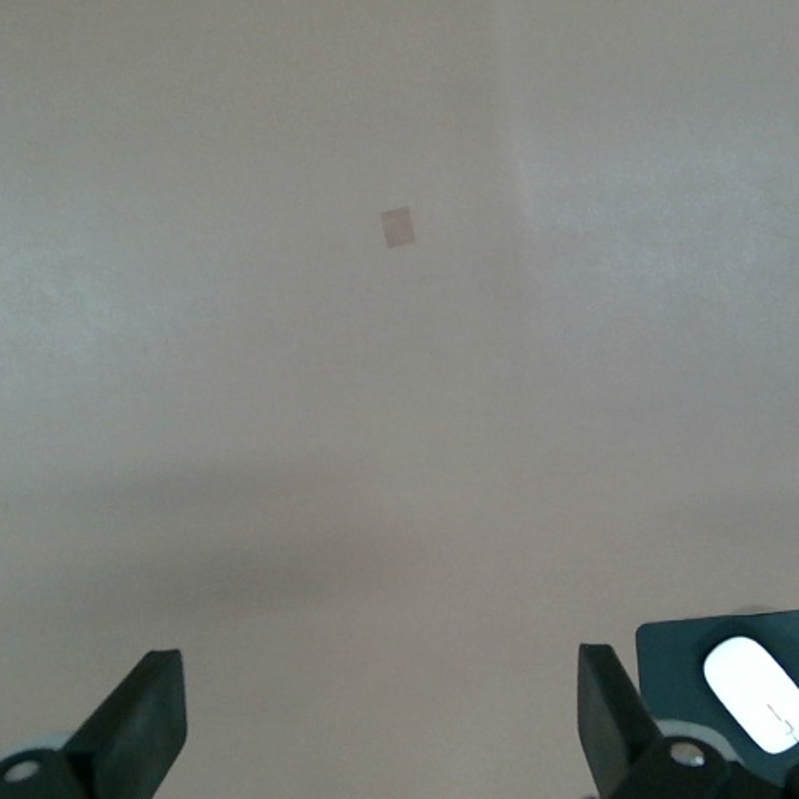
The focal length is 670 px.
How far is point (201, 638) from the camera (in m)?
0.582
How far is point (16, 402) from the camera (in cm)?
56.3
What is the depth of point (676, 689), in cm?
57.8
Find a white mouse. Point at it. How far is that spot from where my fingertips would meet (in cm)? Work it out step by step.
Where the fingertips would meet: pixel (384, 659), depth ≈ 16.4 cm
White mouse: pixel (748, 679), depth ≈ 55.6 cm
Forward = object depth - fingertip depth = 55.6 - 16.4 = 39.2 cm
Right of the fingertips ≈ 28.1 cm
Down from the fingertips ≈ 16.6 cm
Straight-line distance = √(forward² + right² + down²) = √(39.2² + 28.1² + 16.6²) = 51.0 cm
